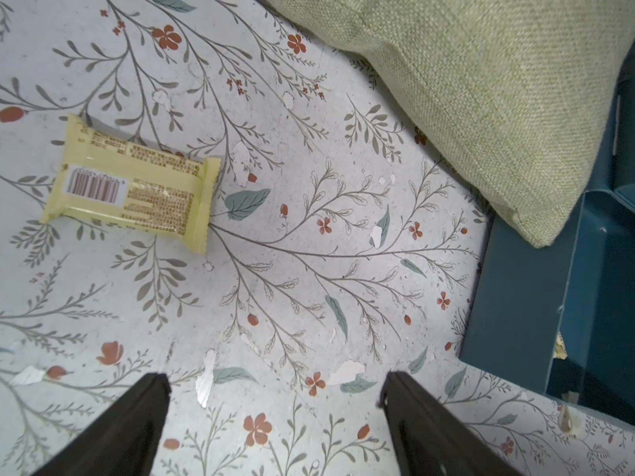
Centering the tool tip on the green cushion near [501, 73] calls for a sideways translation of 108 millimetres to the right.
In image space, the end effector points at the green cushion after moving up.
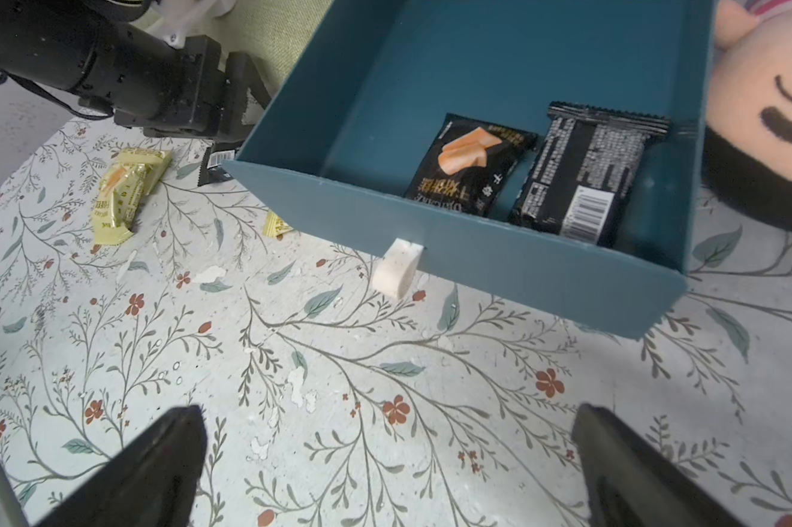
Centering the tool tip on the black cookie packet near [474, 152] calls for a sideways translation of 42 millimetres to the right.
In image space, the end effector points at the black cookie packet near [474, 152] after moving up.
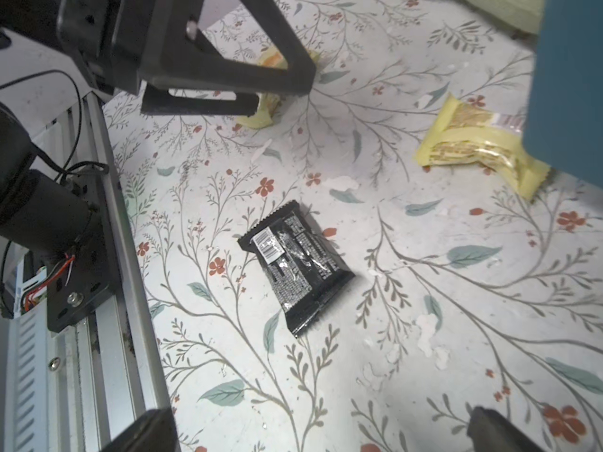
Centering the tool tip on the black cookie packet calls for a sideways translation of 11 millimetres to the left.
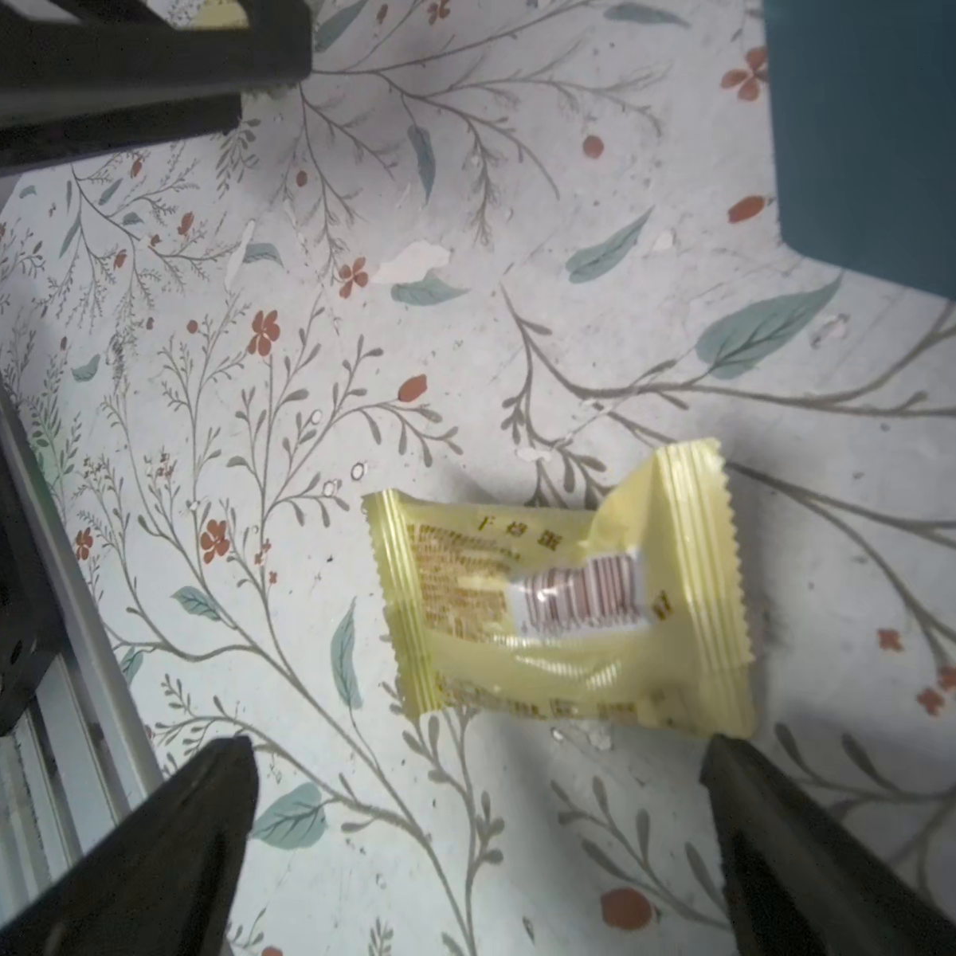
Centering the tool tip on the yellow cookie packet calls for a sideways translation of 14 millimetres to the right.
